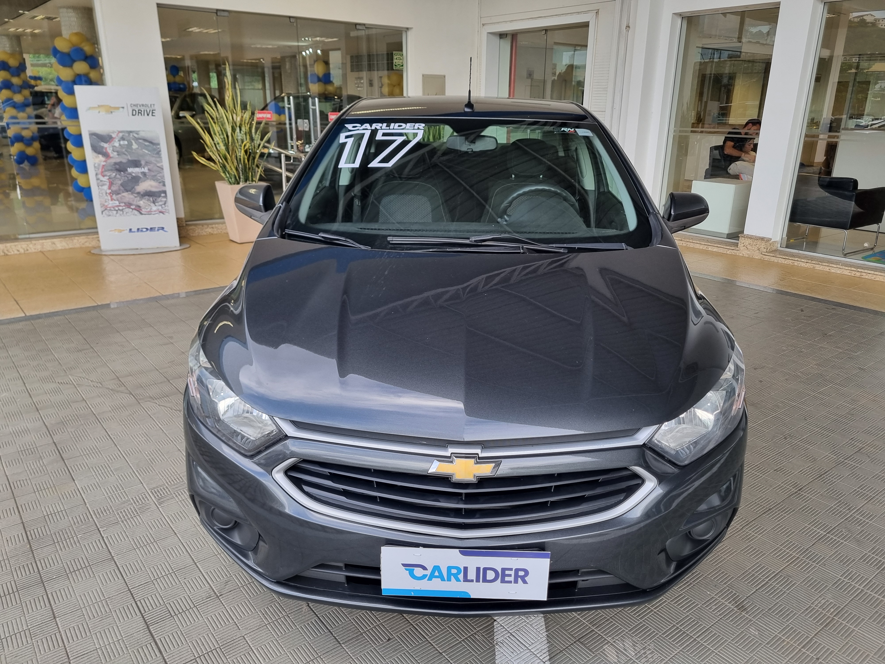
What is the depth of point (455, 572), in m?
1.589
